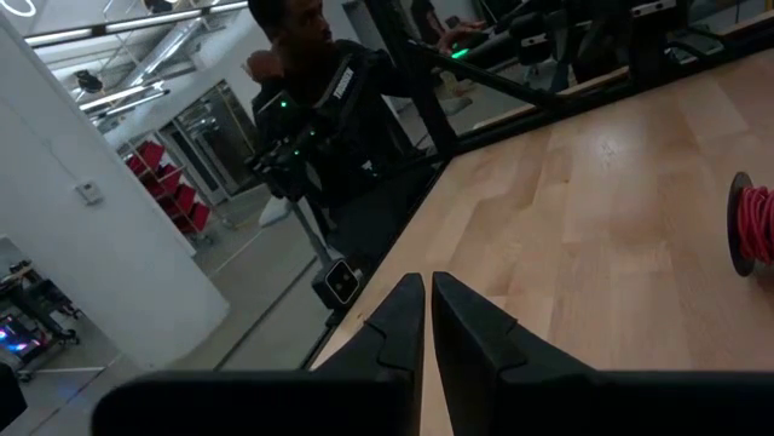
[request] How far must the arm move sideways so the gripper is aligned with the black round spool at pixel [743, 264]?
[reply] Right by 8.7 inches.
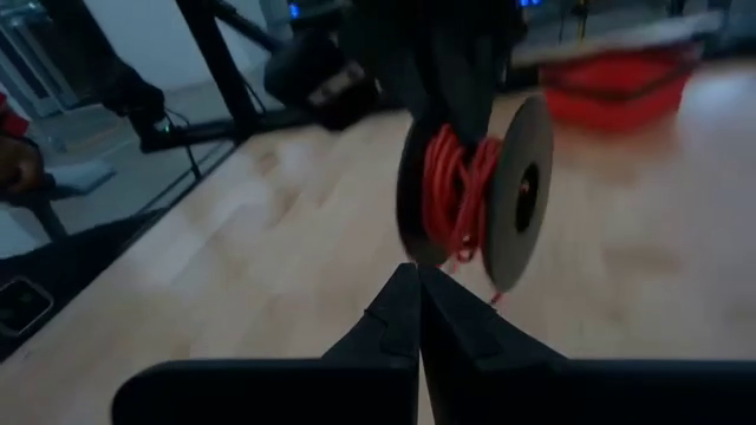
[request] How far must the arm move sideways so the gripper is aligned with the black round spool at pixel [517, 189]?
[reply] Right by 1.4 inches.
